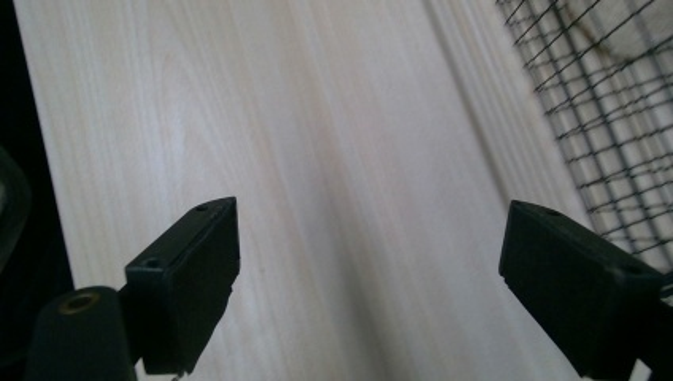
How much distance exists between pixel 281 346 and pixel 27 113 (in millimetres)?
280

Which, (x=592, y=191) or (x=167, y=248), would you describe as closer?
(x=167, y=248)

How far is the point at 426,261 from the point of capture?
0.163 m

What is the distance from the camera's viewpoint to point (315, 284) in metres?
0.160

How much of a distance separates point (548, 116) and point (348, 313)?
14.1 cm

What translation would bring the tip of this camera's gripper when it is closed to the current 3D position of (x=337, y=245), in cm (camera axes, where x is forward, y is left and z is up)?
(5.0, 0.8, -1.7)

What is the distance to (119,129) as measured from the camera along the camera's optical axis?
0.553ft

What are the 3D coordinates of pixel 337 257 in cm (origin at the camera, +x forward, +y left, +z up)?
(16.2, -0.1, -3.1)

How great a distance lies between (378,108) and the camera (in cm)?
17.3

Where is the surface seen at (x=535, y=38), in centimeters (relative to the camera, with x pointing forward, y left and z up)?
(18.1, -10.6, 8.1)

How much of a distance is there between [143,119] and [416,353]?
0.564ft

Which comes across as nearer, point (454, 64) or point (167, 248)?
point (167, 248)

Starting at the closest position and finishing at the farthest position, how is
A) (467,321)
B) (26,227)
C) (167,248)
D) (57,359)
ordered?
(57,359), (167,248), (467,321), (26,227)

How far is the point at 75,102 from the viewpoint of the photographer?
0.170 meters

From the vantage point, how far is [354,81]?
0.175 m

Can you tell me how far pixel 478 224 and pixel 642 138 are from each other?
0.098 m

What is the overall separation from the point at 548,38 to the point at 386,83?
92 millimetres

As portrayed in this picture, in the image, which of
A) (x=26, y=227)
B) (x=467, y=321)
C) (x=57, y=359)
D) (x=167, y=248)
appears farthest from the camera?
(x=26, y=227)

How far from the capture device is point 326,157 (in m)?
0.169

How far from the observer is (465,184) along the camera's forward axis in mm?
168

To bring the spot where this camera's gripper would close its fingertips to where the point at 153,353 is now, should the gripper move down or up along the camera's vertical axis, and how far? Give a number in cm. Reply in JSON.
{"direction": "down", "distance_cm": 2.3}

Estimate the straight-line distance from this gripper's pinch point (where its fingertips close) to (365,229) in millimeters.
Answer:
53

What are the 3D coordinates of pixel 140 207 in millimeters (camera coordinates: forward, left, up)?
(163, 93, -7)

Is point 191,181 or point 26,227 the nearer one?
point 191,181

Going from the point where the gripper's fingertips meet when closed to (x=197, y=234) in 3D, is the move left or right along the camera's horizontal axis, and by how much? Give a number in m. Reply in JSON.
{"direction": "left", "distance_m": 0.039}

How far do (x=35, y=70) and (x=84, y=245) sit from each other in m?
0.093

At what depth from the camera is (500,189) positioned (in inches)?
6.63
